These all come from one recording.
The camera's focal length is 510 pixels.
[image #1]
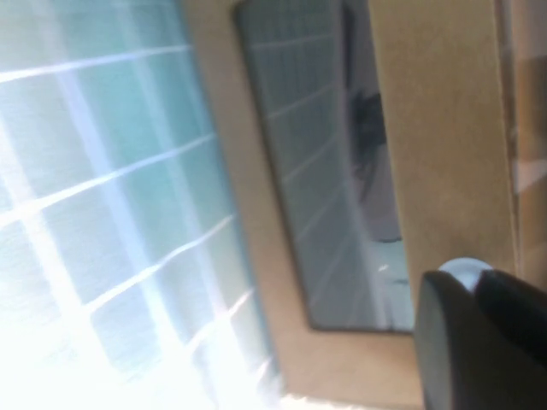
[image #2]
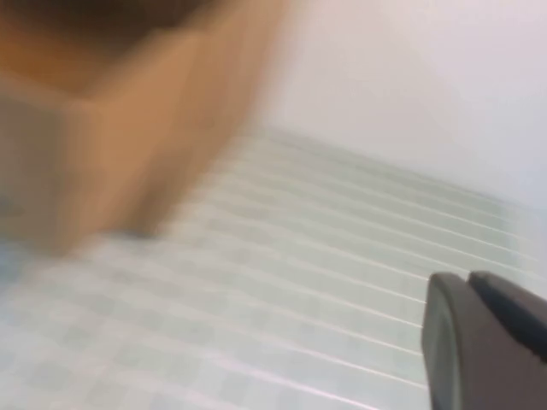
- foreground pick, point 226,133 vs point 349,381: point 349,381
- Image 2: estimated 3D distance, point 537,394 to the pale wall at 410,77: 722 millimeters
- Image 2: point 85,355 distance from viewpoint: 430 millimeters
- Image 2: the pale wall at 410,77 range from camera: 737 millimeters
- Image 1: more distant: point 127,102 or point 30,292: point 127,102
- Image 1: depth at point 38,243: 208 millimeters
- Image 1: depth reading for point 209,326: 288 millimeters
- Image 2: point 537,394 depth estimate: 68 millimeters
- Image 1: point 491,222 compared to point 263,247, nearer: point 491,222
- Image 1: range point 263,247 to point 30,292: 134 millimeters
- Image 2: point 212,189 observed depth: 660 millimeters
